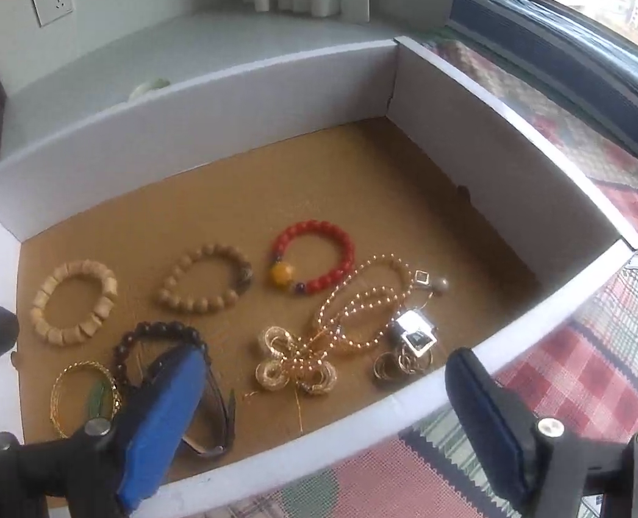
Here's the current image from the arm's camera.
**Question:** Tell me the distance from the camera to the green charm at 97,401.
A: 33 cm B: 22 cm C: 73 cm D: 49 cm
**Answer:** B

**Question:** hey which is further back, the white cardboard box at 183,94 or the watch at 214,411
A: the watch B: the white cardboard box
**Answer:** B

**Question:** Which has the larger distance to the camera, the spot at 403,202 or the spot at 113,446?
A: the spot at 113,446 B: the spot at 403,202
**Answer:** B

**Question:** In terms of distance from the camera, by what margin does the spot at 277,105 exceed the spot at 71,319?
A: 26 cm B: 8 cm C: 15 cm
**Answer:** B

**Question:** Between the spot at 514,169 and the spot at 73,218, which is nearer the lens?
A: the spot at 73,218 B: the spot at 514,169
**Answer:** B

**Question:** What's the distance to the spot at 25,173 from the camera position?
A: 26 cm B: 42 cm
**Answer:** A

**Question:** Can you estimate how far the green charm at 97,401 is from the white cardboard box at 183,94?
A: 26 cm B: 98 cm C: 51 cm
**Answer:** A

